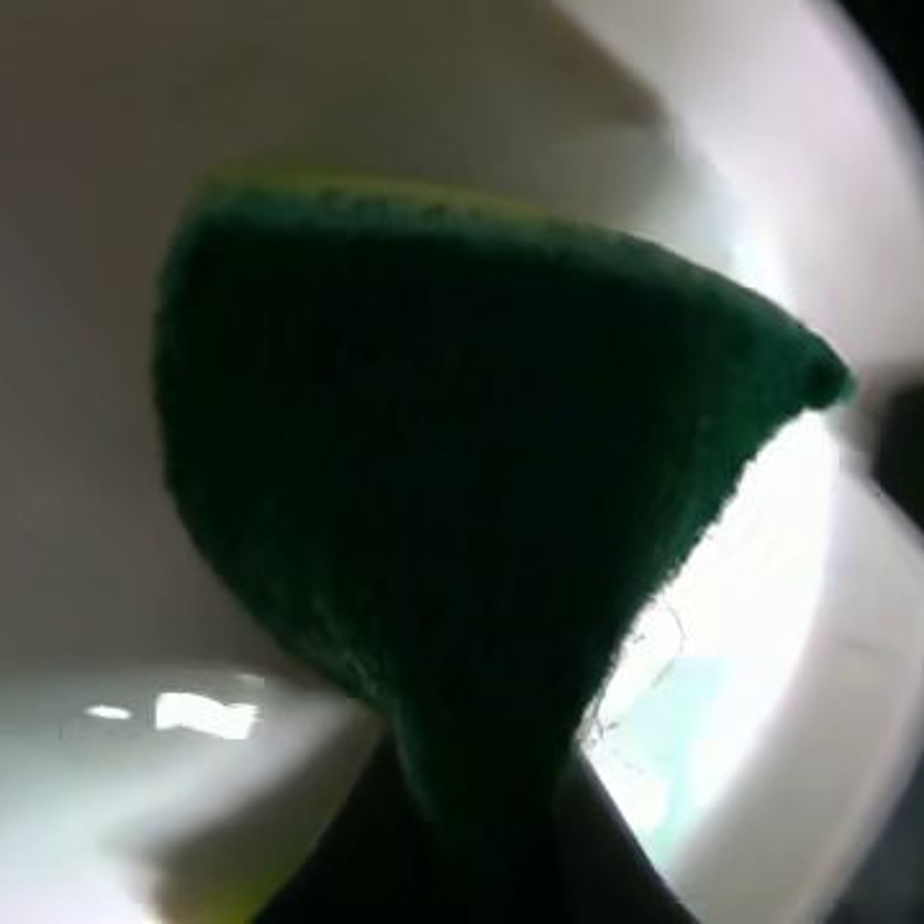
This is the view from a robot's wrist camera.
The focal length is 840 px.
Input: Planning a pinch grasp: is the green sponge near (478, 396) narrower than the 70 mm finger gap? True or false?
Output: True
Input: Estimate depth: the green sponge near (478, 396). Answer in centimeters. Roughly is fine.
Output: 7
